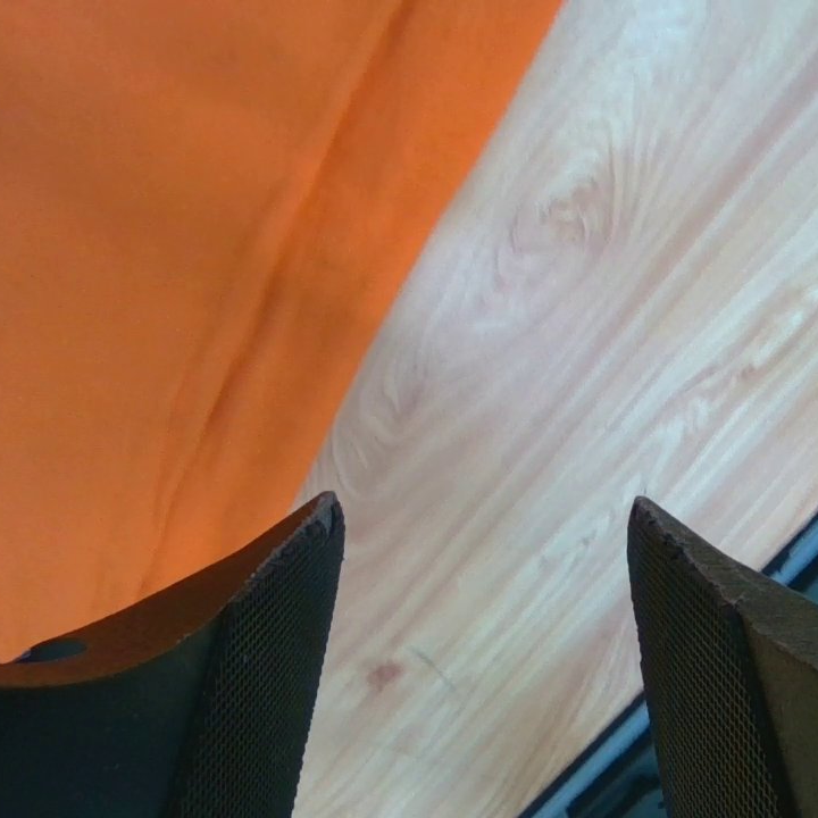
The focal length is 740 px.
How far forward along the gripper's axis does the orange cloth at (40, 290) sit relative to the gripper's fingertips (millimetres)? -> 69 millimetres.
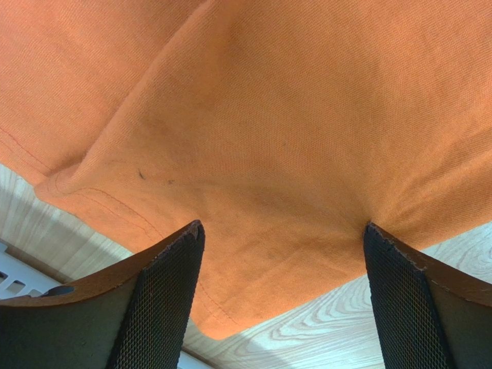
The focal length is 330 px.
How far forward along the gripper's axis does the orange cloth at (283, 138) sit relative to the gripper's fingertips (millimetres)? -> 11 millimetres.
